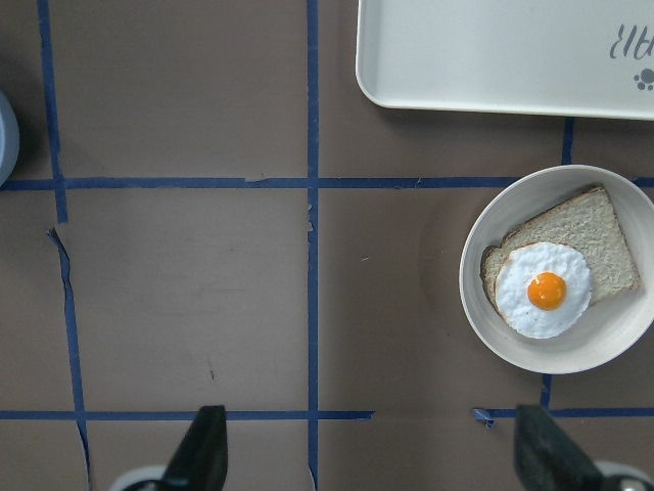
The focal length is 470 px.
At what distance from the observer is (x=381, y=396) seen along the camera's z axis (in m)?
0.49

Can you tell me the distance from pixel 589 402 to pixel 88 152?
21.96 inches

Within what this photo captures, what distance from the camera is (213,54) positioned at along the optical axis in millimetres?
430

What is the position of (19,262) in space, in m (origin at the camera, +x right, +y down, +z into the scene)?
(-0.302, 0.015, 0.461)

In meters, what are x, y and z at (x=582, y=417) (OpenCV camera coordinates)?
(0.265, 0.178, 0.495)

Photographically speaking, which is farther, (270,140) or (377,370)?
(377,370)

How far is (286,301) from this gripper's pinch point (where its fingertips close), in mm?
315

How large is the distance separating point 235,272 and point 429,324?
20.0 centimetres

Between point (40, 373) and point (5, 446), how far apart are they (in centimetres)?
9.3

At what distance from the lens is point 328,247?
461 mm

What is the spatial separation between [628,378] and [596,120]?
0.27m

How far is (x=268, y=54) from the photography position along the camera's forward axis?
0.43 meters

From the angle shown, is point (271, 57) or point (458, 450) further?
point (458, 450)

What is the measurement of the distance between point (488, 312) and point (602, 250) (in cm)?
12.0

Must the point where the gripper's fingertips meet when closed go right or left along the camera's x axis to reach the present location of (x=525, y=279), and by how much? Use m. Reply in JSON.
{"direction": "right", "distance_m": 0.170}

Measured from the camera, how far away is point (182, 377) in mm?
483

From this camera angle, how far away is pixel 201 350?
47.8cm

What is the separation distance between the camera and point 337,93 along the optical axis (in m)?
0.44

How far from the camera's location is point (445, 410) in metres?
0.49

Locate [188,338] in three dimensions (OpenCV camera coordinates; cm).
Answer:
(-14.2, 9.1, 47.5)

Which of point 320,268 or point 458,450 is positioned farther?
point 458,450

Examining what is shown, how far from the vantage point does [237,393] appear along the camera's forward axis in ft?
1.59

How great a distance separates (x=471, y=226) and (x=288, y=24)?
0.832ft

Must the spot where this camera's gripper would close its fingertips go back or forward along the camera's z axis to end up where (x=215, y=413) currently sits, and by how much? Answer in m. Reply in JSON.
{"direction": "back", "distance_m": 0.021}

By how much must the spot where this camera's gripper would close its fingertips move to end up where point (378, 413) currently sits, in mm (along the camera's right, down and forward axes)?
(38, 115, 331)
